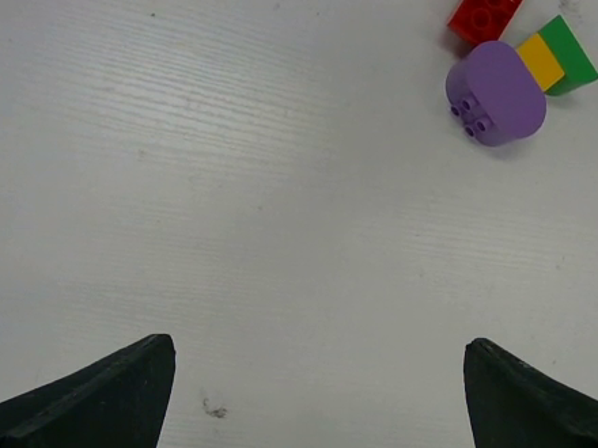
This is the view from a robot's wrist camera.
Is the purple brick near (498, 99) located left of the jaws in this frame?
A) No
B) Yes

A

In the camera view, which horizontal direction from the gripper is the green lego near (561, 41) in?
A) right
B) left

A

